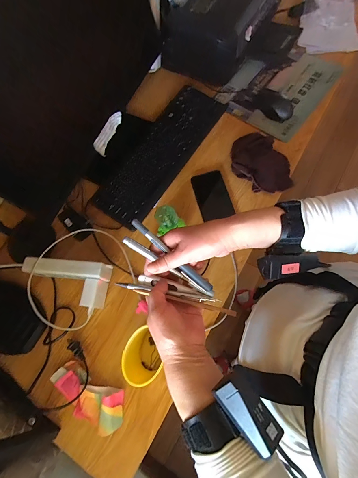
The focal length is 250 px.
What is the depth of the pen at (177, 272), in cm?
34.1
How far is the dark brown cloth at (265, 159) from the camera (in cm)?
59.6
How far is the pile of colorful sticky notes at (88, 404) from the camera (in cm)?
47.1
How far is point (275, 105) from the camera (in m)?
0.64
